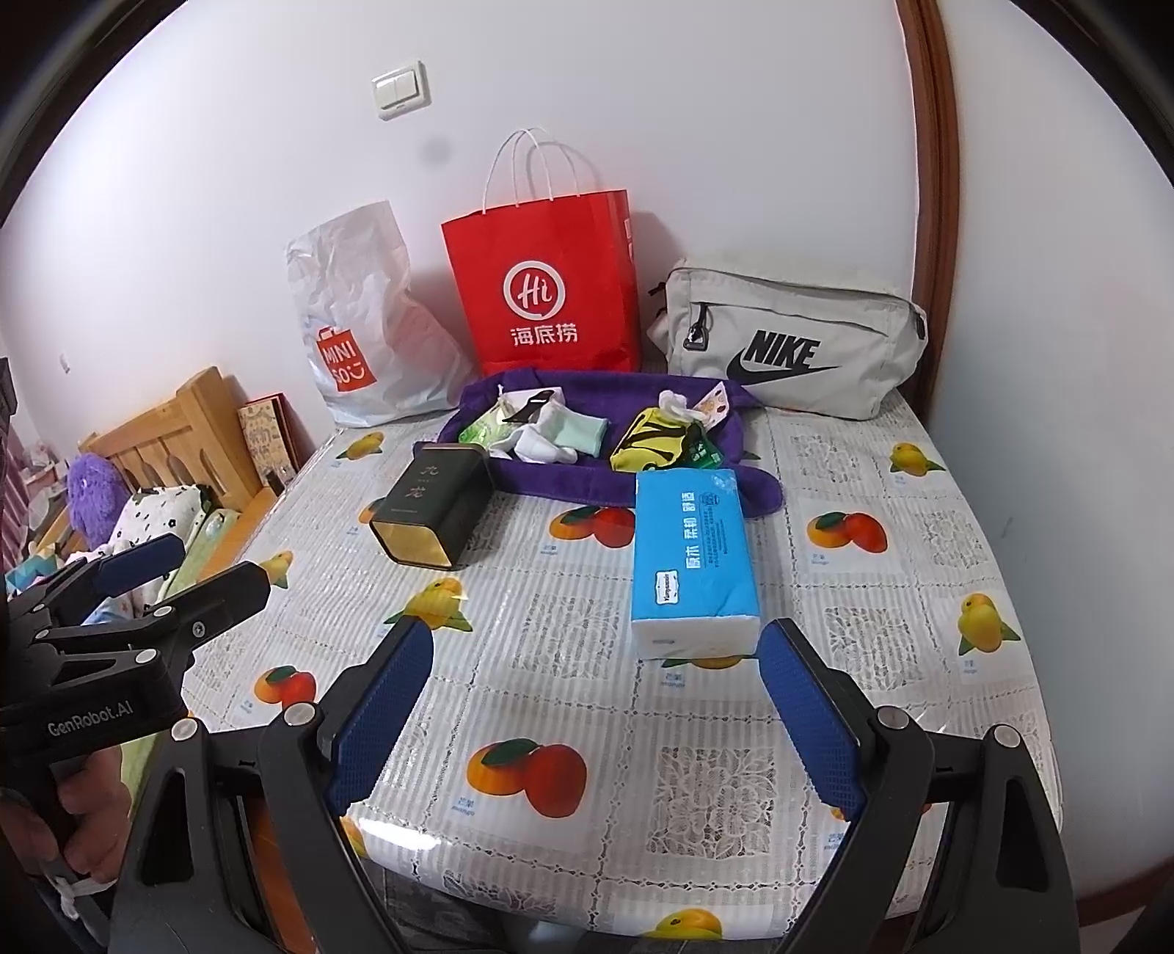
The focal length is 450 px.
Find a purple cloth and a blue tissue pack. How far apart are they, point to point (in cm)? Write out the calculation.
Purple cloth: at (613, 395), depth ≈ 59.4 cm
Blue tissue pack: at (695, 597), depth ≈ 29.1 cm
Offset across the image ≈ 20.8 cm
Depth offset = 59.4 − 29.1 = 30.3 cm
Total distance = √(offset across the image² + depth offset²) = √(20.8² + 30.3²) = 36.8 cm
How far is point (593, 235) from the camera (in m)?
0.481
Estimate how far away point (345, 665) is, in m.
0.337
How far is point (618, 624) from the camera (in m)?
0.350
